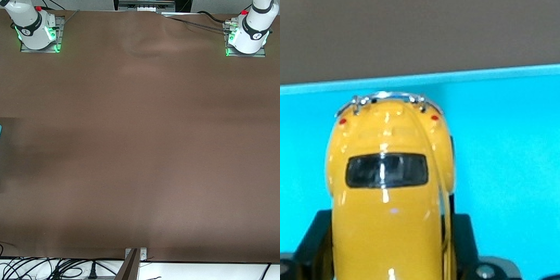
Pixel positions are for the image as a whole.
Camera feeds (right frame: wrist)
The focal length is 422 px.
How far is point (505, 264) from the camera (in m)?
0.161
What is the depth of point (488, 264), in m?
0.117
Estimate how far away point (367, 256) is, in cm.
13.8
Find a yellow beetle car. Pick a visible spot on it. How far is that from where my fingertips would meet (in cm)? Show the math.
Where the fingertips would meet: pixel (396, 237), depth ~ 16.4 cm
Yellow beetle car: pixel (390, 229), depth ~ 13.8 cm
Ahead = object depth - fingertip depth = 13.8 - 16.4 = -2.6 cm
Right of the fingertips ~ 0.0 cm
Down from the fingertips ~ -1.2 cm
Total distance = sqrt(ahead**2 + right**2 + down**2) = sqrt((-2.6)**2 + 0.0**2 + (-1.2)**2) = 2.9 cm
